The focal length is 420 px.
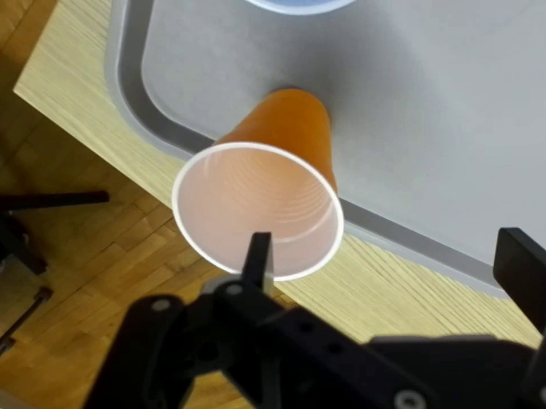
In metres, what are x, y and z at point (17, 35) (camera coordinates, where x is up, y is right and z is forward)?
(0.440, -0.660, 1.131)

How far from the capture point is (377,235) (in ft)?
1.128

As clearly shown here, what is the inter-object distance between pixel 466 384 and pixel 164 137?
11.57 inches

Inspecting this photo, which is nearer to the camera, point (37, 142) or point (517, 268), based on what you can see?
point (517, 268)

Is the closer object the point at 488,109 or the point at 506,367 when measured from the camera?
the point at 506,367

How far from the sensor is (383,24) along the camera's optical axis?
0.860 feet

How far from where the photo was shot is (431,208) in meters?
0.334

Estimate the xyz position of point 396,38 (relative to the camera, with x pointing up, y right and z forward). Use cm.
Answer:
(10.9, 8.1, 26.5)

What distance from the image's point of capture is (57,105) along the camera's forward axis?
0.353m

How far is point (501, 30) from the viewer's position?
0.249 metres

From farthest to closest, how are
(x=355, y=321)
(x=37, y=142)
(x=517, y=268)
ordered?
(x=37, y=142) > (x=355, y=321) > (x=517, y=268)

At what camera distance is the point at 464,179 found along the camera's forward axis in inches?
12.31

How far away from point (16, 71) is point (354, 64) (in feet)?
4.001

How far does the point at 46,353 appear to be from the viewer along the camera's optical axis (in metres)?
2.088

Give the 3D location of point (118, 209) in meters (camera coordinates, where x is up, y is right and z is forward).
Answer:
(-0.016, -0.509, 1.425)

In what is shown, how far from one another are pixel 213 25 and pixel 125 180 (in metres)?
1.142

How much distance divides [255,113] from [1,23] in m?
1.176

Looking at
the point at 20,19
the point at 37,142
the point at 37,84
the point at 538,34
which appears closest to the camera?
the point at 538,34

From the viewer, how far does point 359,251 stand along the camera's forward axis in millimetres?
380

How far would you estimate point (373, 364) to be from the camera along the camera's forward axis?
0.252ft

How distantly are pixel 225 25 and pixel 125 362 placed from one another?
0.249 m

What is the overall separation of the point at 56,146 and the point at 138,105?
45.09 inches

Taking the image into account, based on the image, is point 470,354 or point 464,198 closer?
point 470,354
